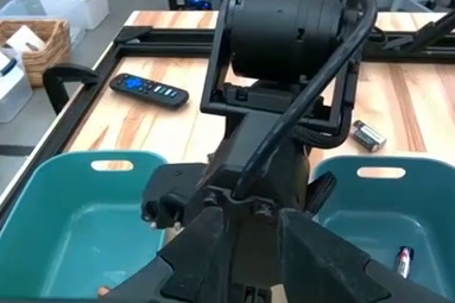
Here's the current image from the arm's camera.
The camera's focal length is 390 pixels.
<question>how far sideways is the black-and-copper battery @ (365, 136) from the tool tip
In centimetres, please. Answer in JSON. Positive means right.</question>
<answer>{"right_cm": 18.3}</answer>
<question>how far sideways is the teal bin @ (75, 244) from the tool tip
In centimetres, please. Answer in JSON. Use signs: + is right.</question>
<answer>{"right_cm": -17.1}</answer>
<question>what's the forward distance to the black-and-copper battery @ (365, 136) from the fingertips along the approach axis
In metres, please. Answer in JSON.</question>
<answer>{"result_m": 0.391}</answer>
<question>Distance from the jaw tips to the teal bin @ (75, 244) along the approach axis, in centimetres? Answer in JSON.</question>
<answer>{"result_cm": 27.5}</answer>
